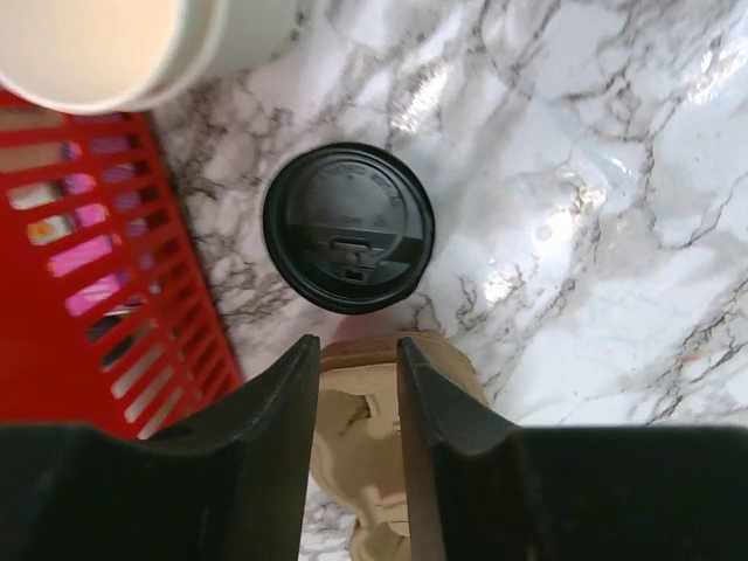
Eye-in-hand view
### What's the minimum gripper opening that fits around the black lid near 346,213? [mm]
The black lid near 346,213: about 90 mm.

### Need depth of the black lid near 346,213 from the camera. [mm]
The depth is 250 mm.

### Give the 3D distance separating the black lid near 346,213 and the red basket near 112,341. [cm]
approx 13.2 cm

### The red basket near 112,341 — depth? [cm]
21.4 cm or so.

